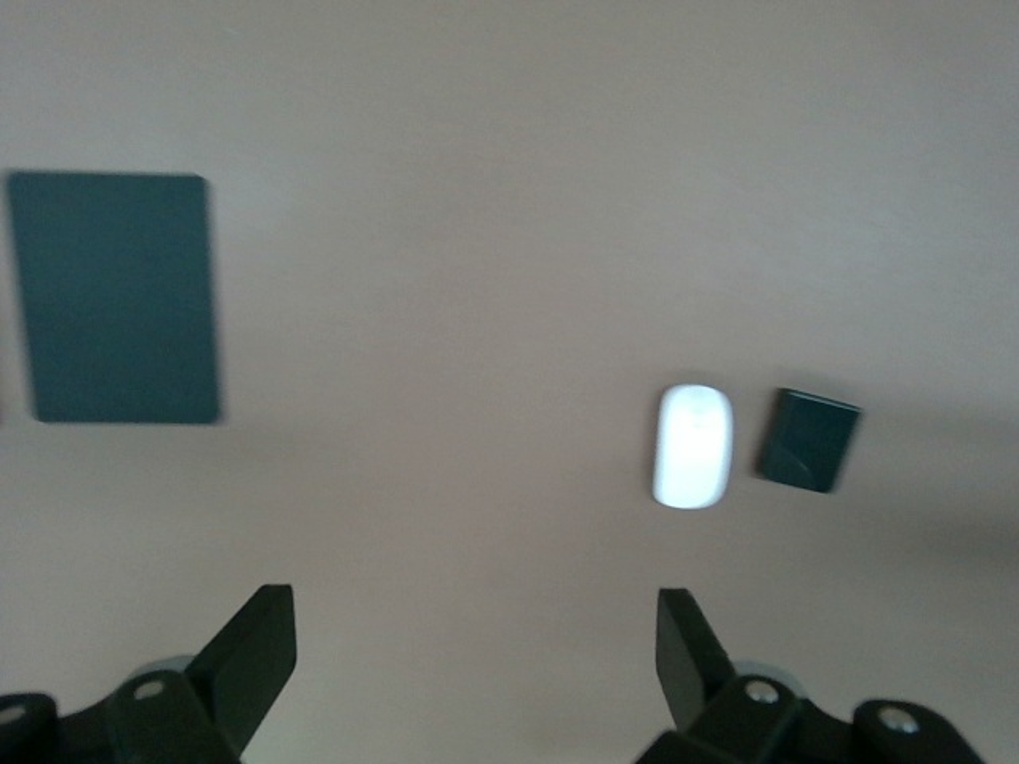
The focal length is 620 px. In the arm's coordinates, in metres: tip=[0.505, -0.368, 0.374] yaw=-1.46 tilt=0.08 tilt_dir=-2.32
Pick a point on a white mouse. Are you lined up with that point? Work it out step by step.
White mouse: at (694, 420)
Going straight down, the gripper lands at: (479, 395)
Gap right in the image: about 0.184 m
Gap up in the image: about -0.023 m
Image right, in the arm's axes = (cos(yaw), sin(yaw)) = (cos(-1.46), sin(-1.46)) = (0.111, -0.994)
Image up, in the arm's axes = (-sin(yaw), cos(yaw)) = (0.994, 0.111)
Move = gap right * image right + gap up * image up = 0.184 * (0.111, -0.994) + (-0.023) * (0.994, 0.111) = (-0.002, -0.185) m
New position = tip + move = (0.505, -0.368) + (-0.002, -0.185) = (0.503, -0.553) m
Distance to move = sqrt((-0.002)^2 + (-0.185)^2) = 0.185 m
Lined up (within 0.02 m)? 0.185 >= 0.02, so no
